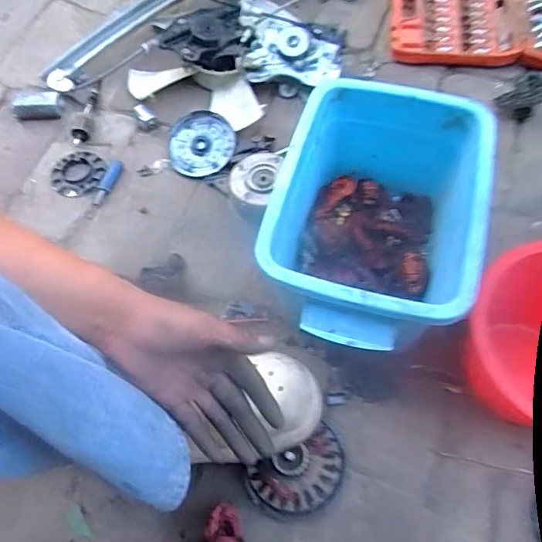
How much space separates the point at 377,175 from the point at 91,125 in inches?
16.99

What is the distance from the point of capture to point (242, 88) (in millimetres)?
728

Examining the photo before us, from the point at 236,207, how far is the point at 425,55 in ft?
1.227

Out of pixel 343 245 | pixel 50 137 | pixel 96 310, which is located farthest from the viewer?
pixel 50 137

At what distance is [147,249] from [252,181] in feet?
0.545

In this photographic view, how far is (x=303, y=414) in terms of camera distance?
1.476 feet

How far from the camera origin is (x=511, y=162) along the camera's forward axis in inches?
25.93

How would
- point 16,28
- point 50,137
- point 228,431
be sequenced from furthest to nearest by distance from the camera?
point 16,28, point 50,137, point 228,431

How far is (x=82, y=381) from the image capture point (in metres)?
0.282

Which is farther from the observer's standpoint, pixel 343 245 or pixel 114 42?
pixel 114 42

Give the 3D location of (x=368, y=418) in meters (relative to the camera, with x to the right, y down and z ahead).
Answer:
(0.105, 0.159, 0.525)

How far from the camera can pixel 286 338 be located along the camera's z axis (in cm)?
57.9

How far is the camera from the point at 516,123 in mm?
685

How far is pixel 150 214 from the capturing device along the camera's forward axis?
67.1cm

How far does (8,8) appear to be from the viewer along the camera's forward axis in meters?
0.896

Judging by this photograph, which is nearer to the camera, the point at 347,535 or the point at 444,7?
the point at 347,535

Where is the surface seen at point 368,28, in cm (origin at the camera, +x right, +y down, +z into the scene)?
(16.5, -40.9, 82.5)

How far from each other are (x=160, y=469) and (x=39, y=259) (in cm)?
17.7

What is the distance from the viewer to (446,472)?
499mm

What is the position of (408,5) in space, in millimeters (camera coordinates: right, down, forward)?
(229, -442, 813)

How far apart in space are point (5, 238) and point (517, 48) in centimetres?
72.9

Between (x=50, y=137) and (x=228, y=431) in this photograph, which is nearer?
(x=228, y=431)

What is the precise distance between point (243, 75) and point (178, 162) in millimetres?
164
